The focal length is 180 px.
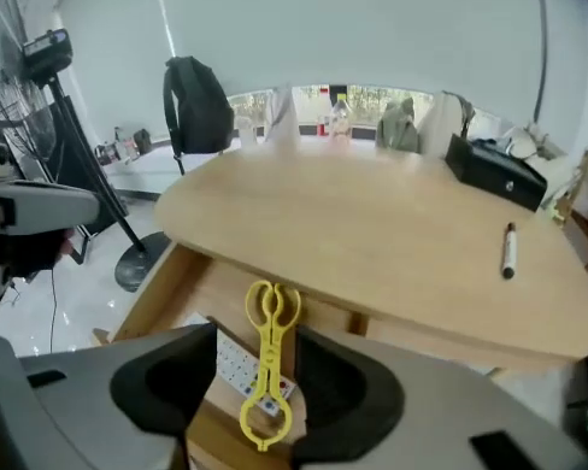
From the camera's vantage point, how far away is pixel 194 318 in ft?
0.80

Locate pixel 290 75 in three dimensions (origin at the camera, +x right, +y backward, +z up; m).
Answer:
(0.017, -0.655, 0.695)

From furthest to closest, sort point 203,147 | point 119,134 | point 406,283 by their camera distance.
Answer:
point 119,134 > point 203,147 > point 406,283

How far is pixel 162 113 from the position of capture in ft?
3.08

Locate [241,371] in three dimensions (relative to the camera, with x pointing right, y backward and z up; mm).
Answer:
(-63, -202, -184)

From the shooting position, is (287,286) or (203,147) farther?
(203,147)

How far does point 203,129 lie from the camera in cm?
71.4

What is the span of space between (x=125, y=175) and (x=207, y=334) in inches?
75.14

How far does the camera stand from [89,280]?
65.3 cm

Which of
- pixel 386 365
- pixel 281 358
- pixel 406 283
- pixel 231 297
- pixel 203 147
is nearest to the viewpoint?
pixel 386 365

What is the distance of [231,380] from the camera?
195 millimetres

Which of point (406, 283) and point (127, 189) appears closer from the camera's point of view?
point (406, 283)

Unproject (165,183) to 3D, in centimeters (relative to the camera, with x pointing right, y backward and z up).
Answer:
(-90.8, -108.0, 38.1)

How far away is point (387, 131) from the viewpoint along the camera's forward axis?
53.0 cm

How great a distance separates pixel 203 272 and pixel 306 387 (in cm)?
30.4

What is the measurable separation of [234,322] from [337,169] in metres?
0.36

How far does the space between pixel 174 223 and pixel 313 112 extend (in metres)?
0.93

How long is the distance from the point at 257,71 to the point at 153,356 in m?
1.01

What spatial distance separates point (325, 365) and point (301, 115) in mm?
1088

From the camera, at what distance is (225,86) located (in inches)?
28.71

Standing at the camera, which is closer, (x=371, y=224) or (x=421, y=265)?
(x=421, y=265)

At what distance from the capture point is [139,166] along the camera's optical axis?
3.446ft

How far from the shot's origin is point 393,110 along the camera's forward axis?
0.56m
